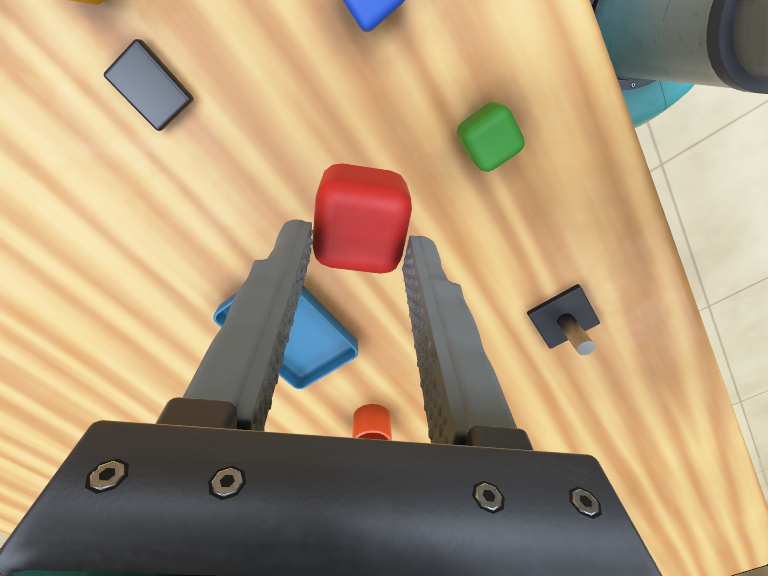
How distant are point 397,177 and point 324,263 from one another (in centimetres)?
4.9

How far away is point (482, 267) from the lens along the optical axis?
0.395 metres

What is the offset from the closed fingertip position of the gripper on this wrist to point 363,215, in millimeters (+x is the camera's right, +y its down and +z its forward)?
(2, -11, -11)

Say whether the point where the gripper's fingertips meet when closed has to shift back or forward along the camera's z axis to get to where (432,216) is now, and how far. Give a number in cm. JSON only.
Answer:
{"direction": "forward", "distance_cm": 19.8}

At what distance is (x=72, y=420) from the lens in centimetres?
48.3

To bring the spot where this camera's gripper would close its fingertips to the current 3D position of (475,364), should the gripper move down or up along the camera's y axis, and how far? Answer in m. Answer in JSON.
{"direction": "down", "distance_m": 0.037}

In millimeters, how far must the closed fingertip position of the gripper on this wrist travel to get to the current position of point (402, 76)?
202

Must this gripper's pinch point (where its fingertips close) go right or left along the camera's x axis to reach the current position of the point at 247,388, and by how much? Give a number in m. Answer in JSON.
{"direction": "left", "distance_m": 0.018}

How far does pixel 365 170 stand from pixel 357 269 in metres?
0.043

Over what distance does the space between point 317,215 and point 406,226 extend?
37 millimetres

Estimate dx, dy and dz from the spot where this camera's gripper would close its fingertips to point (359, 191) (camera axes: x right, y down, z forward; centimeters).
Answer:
(0.1, -2.0, -1.3)

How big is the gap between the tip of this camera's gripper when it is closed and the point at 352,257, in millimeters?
6

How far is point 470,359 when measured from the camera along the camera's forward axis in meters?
0.100

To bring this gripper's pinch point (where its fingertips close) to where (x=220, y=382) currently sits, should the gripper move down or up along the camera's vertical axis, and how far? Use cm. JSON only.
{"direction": "down", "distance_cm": 3.7}

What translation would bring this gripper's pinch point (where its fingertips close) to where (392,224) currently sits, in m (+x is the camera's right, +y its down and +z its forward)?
(0.014, -0.008, -0.009)

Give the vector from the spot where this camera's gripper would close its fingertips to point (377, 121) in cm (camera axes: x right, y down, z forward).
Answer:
(0.5, -11.8, 15.3)

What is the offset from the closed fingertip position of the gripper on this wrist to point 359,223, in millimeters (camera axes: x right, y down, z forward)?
(1, -8, -10)

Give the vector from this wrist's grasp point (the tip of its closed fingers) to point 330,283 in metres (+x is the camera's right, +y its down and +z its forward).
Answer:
(-0.043, 0.013, 0.230)

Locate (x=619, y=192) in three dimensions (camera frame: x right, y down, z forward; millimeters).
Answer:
(216, -87, 360)

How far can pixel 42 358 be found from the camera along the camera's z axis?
1.416 feet
